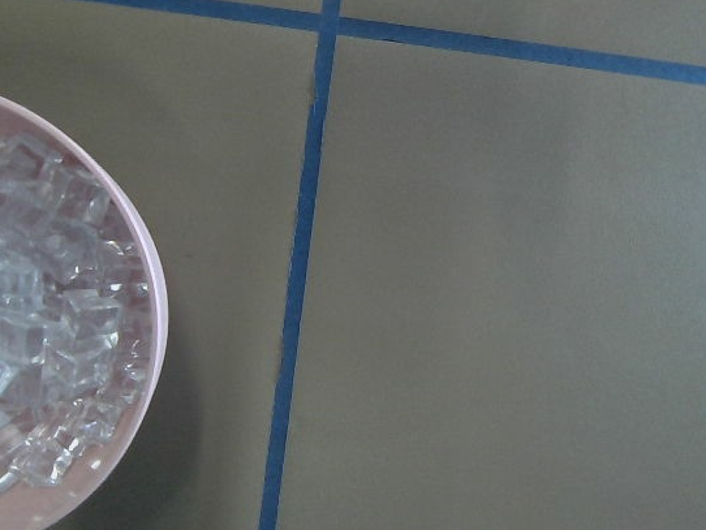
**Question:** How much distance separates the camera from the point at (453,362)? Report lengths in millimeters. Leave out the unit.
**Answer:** 351

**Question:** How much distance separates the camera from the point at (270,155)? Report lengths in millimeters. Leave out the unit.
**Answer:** 345

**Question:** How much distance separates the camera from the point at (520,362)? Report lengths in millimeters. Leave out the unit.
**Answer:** 351

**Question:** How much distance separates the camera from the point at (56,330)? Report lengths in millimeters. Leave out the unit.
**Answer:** 293

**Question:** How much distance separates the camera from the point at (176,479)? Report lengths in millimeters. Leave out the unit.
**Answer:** 354

